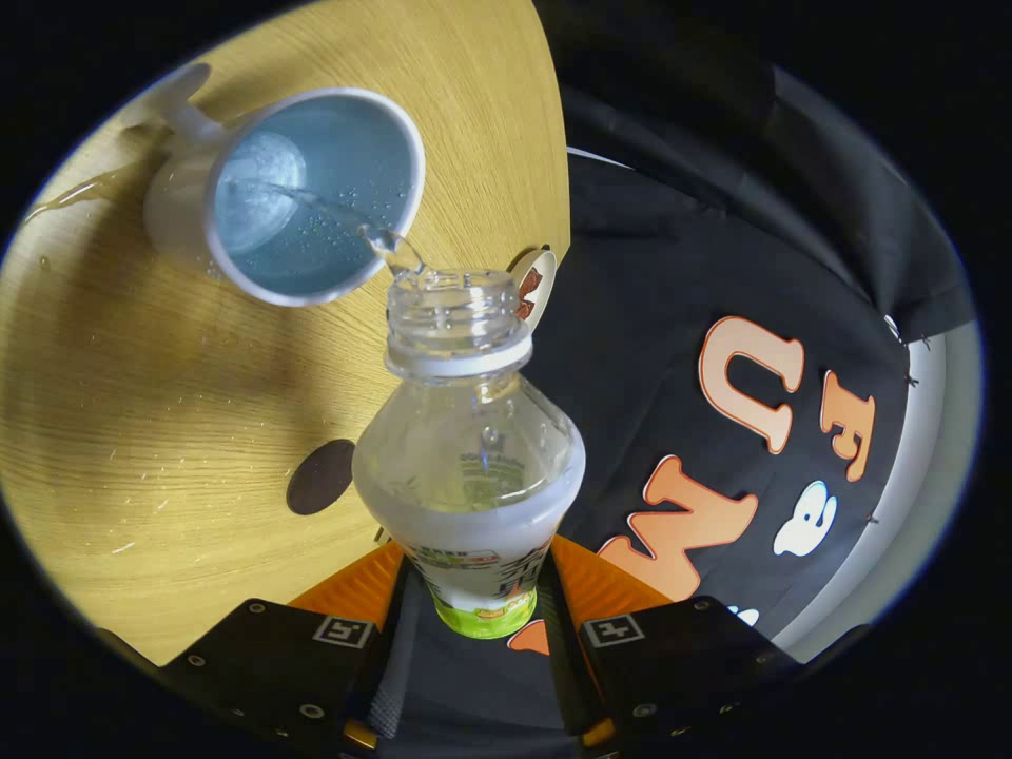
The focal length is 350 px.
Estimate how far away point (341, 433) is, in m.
0.367
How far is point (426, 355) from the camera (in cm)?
7.2
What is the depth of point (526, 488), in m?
0.078
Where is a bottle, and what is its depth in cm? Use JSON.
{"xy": [469, 449], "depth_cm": 7.9}
